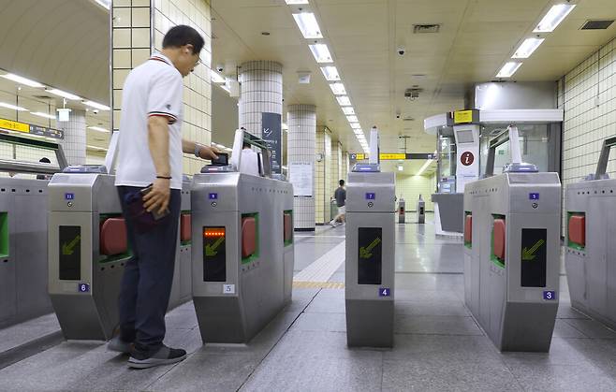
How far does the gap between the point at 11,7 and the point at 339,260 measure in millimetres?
6605

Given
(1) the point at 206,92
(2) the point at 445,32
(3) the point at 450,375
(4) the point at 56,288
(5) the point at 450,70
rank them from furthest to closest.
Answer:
(5) the point at 450,70 > (2) the point at 445,32 > (1) the point at 206,92 > (4) the point at 56,288 > (3) the point at 450,375

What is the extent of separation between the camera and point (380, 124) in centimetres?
1891

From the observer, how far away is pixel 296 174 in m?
13.6

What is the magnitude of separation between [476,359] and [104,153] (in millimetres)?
28085

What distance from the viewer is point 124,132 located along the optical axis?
260cm

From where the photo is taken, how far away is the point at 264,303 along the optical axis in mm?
3391

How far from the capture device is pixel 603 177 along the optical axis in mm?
3977

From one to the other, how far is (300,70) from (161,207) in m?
9.23

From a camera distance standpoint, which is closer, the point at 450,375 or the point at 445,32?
the point at 450,375

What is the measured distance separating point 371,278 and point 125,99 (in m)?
1.67

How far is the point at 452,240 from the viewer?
35.6 feet

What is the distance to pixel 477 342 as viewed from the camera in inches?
119

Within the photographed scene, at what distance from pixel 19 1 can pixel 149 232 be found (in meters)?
7.29

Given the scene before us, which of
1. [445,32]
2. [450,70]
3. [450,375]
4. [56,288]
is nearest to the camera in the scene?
[450,375]

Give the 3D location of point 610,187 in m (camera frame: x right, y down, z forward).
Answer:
(2.12, -0.06, 3.47)

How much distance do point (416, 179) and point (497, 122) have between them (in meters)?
35.2

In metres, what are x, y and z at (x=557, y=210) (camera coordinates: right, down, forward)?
(1.36, 0.08, 2.70)

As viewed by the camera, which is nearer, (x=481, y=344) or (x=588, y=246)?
(x=481, y=344)

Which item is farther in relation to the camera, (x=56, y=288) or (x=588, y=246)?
(x=588, y=246)

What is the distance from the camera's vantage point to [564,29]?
798 centimetres

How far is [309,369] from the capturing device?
100 inches

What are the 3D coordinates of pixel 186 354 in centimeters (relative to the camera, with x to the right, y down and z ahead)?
(-68, 88, 277)
